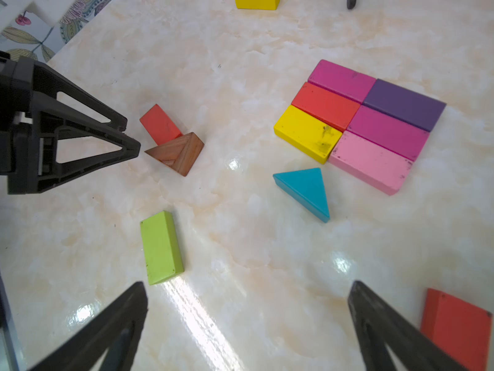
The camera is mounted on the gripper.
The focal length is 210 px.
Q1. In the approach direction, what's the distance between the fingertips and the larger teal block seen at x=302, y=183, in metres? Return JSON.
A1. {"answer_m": 0.091}

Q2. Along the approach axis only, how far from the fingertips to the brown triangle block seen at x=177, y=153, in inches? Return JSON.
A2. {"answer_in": 5.5}

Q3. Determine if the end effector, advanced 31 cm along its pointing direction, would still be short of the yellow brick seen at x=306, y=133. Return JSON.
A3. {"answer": false}

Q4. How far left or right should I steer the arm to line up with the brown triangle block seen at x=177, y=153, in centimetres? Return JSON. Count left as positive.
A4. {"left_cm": 7.5}

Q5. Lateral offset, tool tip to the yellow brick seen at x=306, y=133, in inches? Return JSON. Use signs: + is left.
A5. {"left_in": -2.2}

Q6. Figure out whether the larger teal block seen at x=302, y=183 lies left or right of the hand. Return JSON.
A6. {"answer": "right"}

